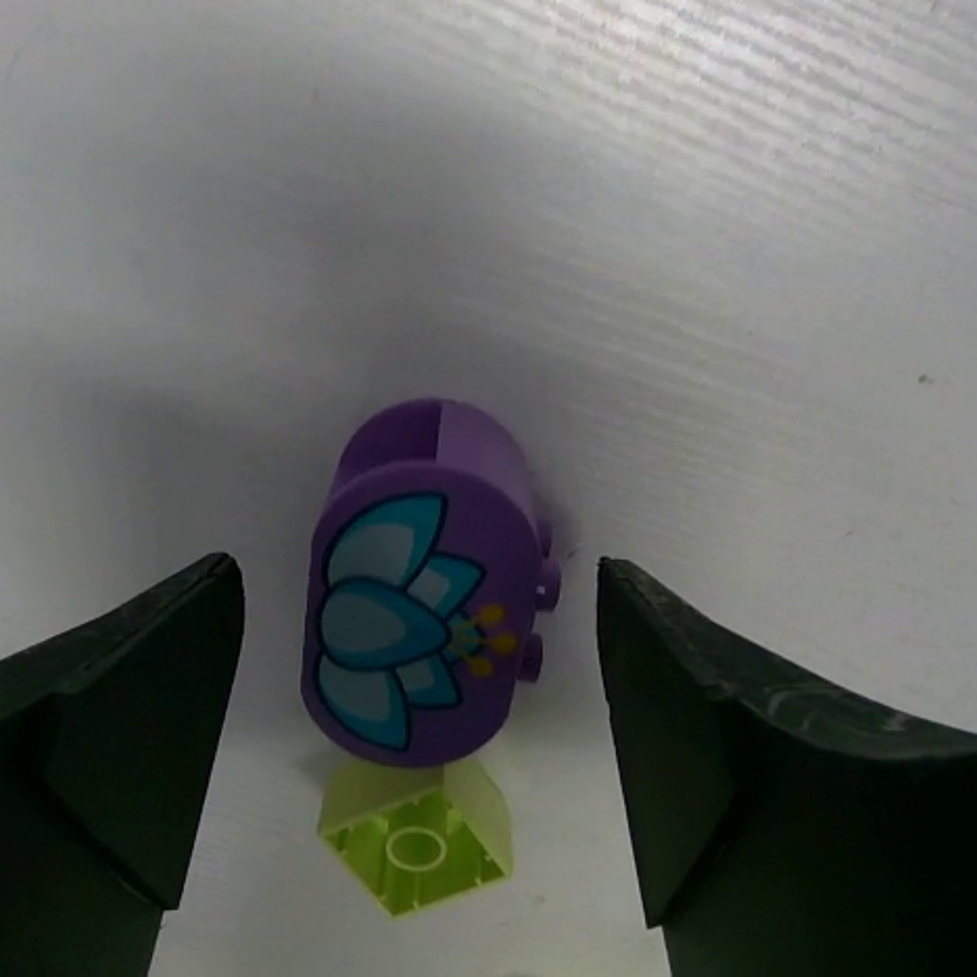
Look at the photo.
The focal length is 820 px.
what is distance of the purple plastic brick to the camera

136 millimeters

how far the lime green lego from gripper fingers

63 millimeters

